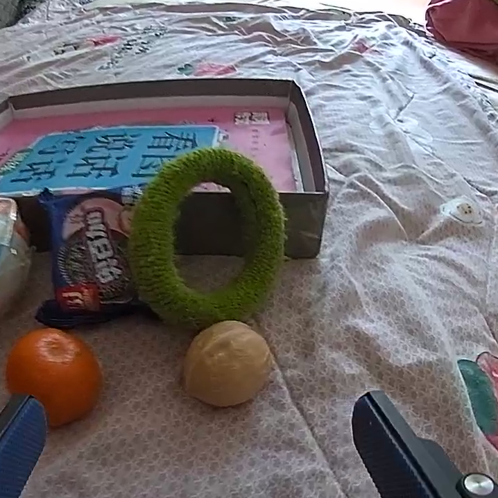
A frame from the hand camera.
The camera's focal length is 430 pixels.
**To put a marker next to the walnut on the side farthest from the blue biscuit pack, should it go on the left or right of the walnut in the photo? Return JSON.**
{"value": "right"}

**Would a small pan to the left move the blue biscuit pack closer to the edge of the picture? Return JSON.**
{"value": "no"}

**Which of the blue biscuit pack or the walnut leaves more empty space between itself and the top of the image? Return JSON.**
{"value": "the walnut"}

